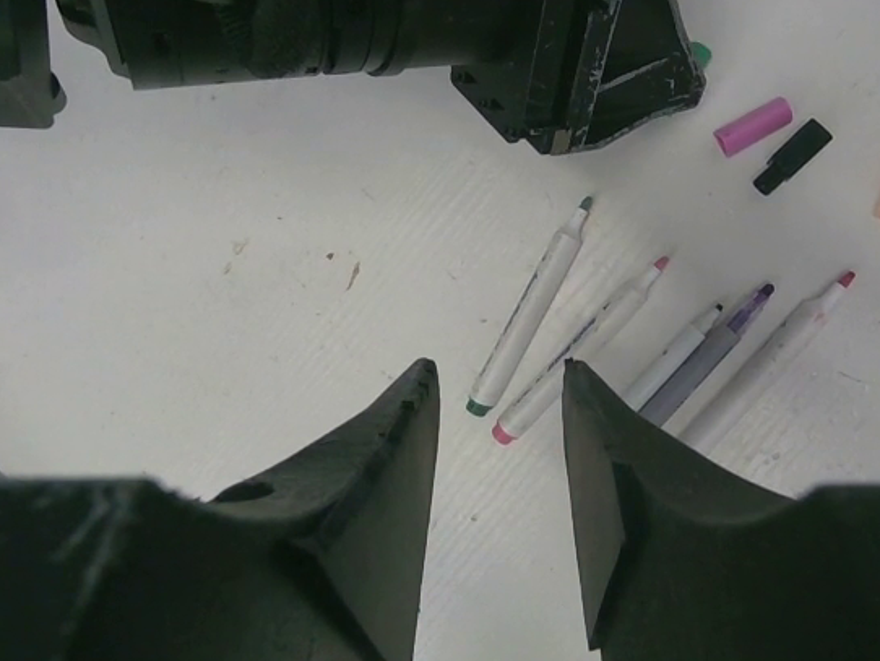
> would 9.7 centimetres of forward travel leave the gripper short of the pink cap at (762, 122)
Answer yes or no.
yes
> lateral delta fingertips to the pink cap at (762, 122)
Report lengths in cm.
right by 10.7 centimetres
